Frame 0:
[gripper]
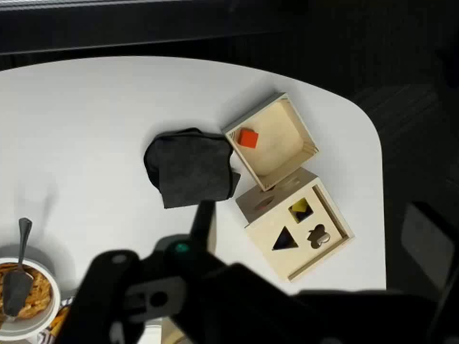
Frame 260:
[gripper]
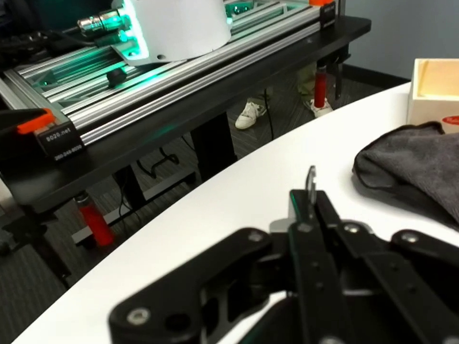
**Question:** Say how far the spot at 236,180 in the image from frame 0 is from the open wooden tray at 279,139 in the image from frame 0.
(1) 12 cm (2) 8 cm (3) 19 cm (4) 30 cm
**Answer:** 1

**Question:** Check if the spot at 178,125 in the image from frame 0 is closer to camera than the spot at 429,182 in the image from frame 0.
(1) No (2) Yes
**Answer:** 2

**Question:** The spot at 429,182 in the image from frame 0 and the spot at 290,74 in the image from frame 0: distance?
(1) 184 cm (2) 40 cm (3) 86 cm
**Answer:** 3

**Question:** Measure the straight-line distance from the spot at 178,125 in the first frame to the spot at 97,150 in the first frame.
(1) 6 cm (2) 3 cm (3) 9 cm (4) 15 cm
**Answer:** 4

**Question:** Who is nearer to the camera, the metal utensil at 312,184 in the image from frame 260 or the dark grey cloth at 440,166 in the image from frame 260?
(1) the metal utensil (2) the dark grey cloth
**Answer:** 1

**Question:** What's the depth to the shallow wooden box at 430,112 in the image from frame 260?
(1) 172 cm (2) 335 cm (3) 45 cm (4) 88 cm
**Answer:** 3

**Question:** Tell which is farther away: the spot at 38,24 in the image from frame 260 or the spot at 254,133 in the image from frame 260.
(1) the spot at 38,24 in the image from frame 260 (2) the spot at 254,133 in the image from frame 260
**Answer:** 2

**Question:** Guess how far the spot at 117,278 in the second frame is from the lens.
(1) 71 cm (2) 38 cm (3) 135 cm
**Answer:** 2

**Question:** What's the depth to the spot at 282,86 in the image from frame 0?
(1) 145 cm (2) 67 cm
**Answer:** 2

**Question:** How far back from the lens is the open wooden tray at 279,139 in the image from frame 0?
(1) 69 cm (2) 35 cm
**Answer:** 1

